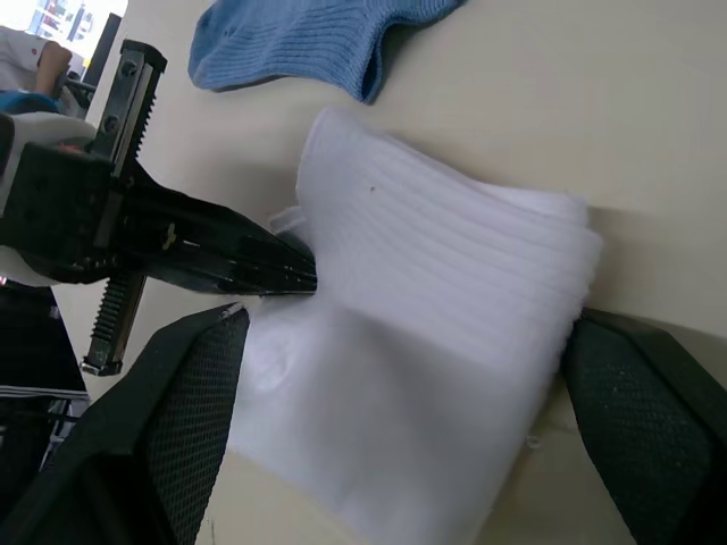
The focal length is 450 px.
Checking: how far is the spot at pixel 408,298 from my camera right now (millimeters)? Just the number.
113
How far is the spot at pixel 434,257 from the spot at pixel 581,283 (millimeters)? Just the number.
34
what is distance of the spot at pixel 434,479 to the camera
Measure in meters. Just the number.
0.093
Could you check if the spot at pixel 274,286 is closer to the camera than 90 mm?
No
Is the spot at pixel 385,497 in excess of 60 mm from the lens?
Yes
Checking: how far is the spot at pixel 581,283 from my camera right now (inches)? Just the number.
3.5
